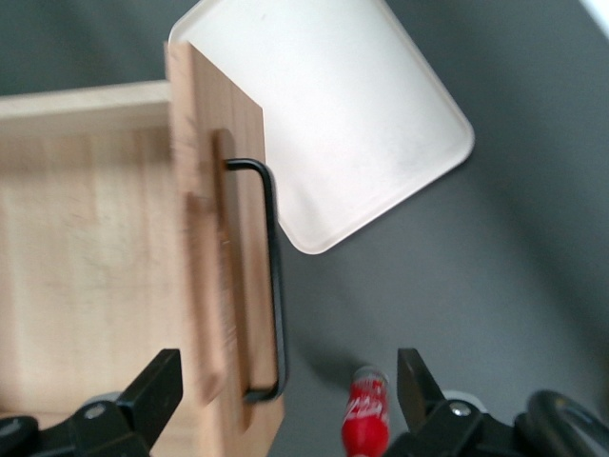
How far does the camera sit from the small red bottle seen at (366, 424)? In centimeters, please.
It's roughly 39 cm from the lens.
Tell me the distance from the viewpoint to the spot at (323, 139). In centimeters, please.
I'd estimate 51 cm.
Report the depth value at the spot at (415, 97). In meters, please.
It's about 0.48 m away.
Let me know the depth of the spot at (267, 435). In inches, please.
I'd say 10 in.
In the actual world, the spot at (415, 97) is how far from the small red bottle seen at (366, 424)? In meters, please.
Just about 0.40 m.
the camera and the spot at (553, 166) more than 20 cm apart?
yes
